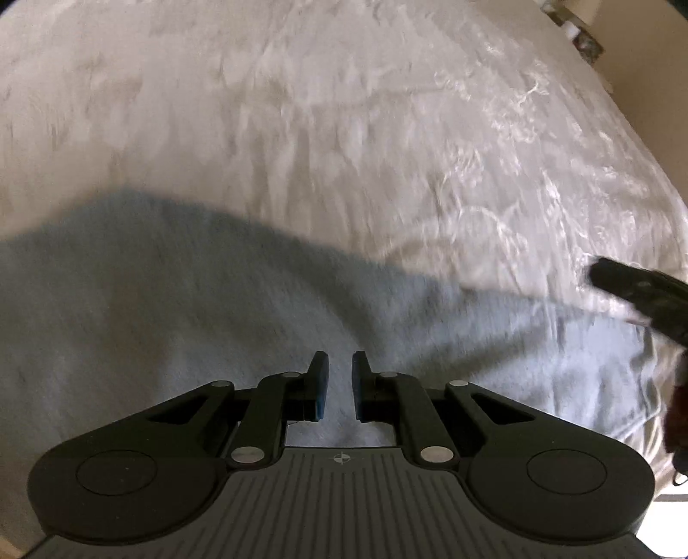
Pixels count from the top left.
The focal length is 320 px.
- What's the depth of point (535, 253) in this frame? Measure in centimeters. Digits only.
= 26.6
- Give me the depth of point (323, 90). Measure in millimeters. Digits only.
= 242
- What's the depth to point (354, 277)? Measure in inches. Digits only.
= 8.1
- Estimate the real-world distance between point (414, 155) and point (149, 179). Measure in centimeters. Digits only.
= 20.8
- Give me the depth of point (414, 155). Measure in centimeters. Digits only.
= 25.0
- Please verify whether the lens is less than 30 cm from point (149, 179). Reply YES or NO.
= YES
